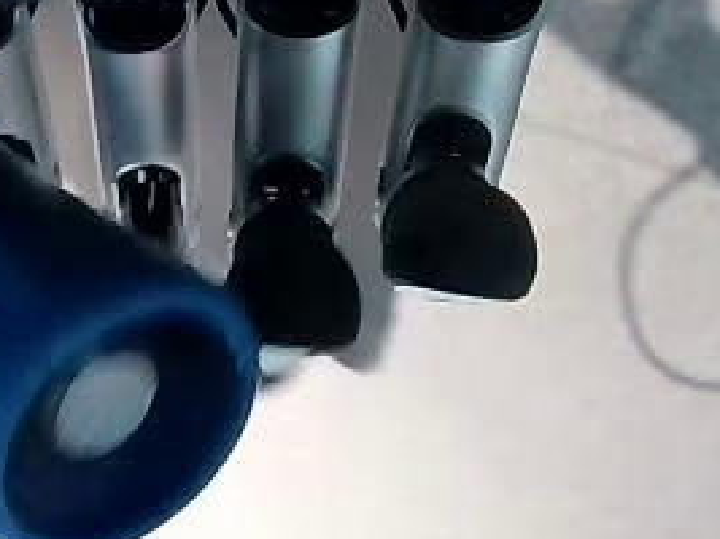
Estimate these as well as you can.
Query: So how far away from us is the point at (x=214, y=413) in this picture? (in centimetres)
Result: 8.7 centimetres
Query: So how far away from us is the point at (x=395, y=171) in this picture? (in centimetres)
Result: 14.9 centimetres
Query: So how far away from us is the point at (x=319, y=184) in this picture? (in centimetres)
Result: 15.0 centimetres
Query: So how far away from us is the point at (x=475, y=133) in this picture? (in centimetres)
Result: 14.3 centimetres
Query: So how far away from us is the point at (x=343, y=9) in this picture? (in centimetres)
Result: 14.3 centimetres
Query: So how far away from us is the point at (x=246, y=133) in this picture? (in centimetres)
Result: 14.2 centimetres
Query: In three-dimensional space, how far apart are the point at (x=343, y=9) and the point at (x=395, y=171)? (in centimetres)
Result: 2.6 centimetres
Query: How far off is the point at (x=319, y=184) from the point at (x=475, y=133)? (in centimetres)
Result: 2.6 centimetres
